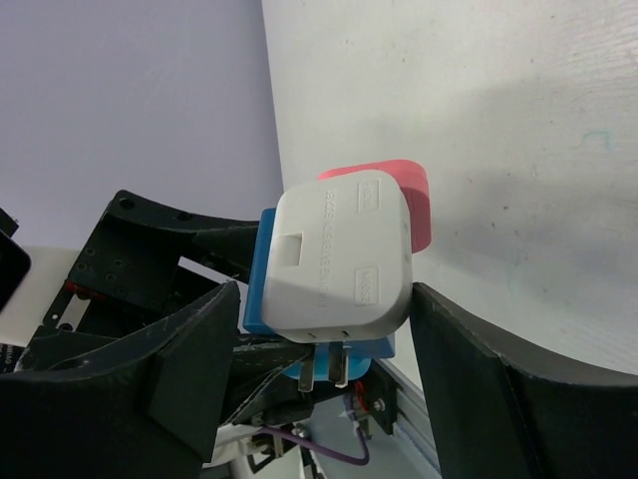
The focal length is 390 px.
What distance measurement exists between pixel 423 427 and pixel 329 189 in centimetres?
30.2

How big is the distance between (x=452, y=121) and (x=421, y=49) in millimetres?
61

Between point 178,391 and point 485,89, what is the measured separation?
0.756 feet

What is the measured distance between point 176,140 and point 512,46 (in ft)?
1.790

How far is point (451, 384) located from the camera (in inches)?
3.87

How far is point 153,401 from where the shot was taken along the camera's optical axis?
0.076 meters

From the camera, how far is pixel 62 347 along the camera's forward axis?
17.0cm

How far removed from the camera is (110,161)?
0.601m

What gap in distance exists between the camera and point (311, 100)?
49.4 centimetres

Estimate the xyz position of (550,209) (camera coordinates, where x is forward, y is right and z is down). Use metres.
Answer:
(0.207, 0.119, -0.019)

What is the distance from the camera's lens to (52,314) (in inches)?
7.69

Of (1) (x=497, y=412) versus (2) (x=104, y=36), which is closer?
(1) (x=497, y=412)

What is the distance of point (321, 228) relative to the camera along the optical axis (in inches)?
6.07

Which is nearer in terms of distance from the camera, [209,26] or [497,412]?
[497,412]

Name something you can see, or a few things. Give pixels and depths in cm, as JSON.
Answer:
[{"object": "white plug", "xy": [339, 249], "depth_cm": 14.7}]

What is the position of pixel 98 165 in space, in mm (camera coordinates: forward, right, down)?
(597, -351, -124)

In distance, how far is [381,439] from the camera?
0.469m

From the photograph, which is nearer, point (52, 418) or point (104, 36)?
point (52, 418)
